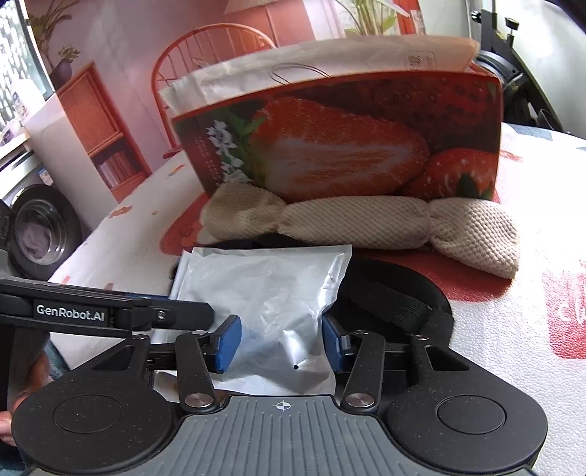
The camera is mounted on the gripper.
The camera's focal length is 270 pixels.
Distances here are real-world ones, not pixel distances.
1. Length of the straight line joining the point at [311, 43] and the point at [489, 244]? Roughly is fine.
204 millimetres
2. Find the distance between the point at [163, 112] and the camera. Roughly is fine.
721 millimetres
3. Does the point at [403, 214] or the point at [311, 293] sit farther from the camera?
the point at [403, 214]
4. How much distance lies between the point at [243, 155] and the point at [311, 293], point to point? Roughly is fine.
165 millimetres
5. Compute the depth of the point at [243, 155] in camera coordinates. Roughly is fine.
251 millimetres
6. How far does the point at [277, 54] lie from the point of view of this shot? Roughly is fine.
187 millimetres
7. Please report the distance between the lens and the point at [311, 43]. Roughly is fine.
170 millimetres
